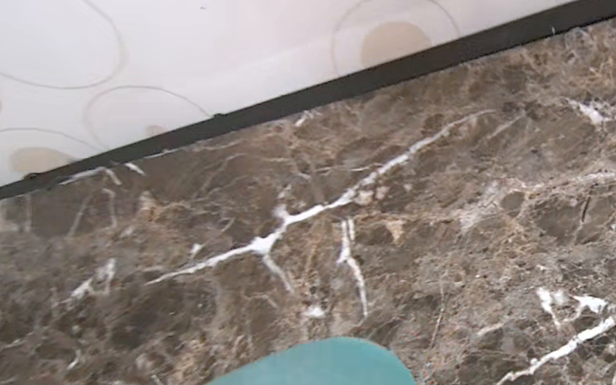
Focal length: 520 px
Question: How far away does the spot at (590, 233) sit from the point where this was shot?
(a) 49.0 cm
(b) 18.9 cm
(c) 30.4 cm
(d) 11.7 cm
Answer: c

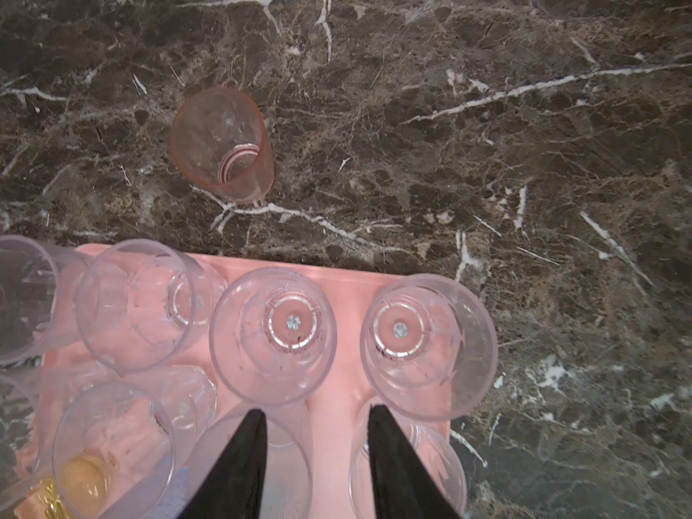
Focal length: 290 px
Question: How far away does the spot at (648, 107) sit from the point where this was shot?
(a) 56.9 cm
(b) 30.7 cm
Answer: b

